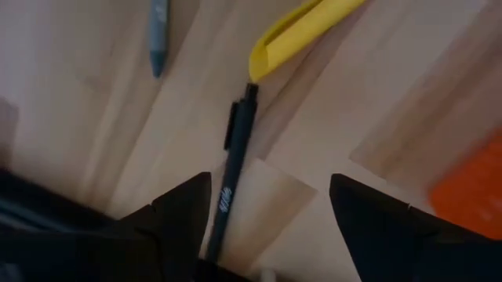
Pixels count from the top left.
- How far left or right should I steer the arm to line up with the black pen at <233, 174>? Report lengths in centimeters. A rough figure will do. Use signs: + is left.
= 2
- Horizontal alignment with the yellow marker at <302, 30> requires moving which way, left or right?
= right
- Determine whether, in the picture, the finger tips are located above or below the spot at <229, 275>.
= above
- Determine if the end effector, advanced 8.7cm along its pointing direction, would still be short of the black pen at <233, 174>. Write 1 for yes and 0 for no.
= 0
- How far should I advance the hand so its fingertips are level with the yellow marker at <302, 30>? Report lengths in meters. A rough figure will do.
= 0.03
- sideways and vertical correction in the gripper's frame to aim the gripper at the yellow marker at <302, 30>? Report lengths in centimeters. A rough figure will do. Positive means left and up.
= (-1, 6)
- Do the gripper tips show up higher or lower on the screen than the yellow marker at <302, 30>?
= lower
